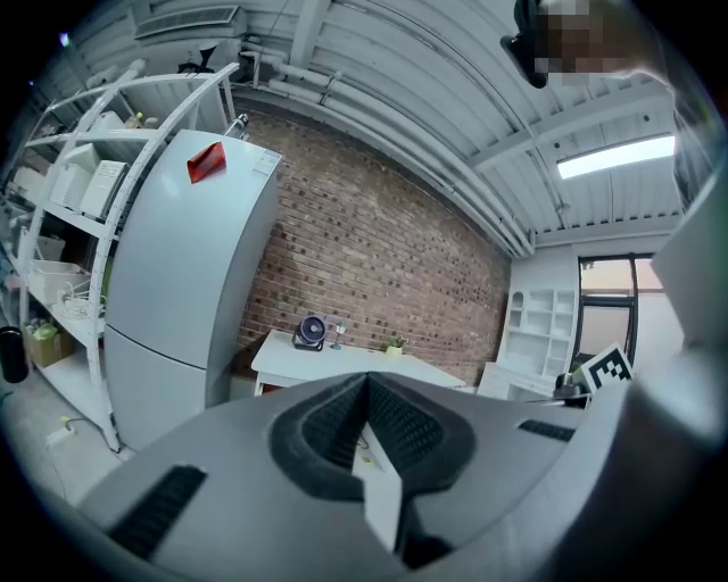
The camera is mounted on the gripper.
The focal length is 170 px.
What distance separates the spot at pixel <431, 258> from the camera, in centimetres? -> 161.6
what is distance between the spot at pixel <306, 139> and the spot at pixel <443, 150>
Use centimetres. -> 115.8
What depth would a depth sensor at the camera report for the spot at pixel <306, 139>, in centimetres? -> 112.2
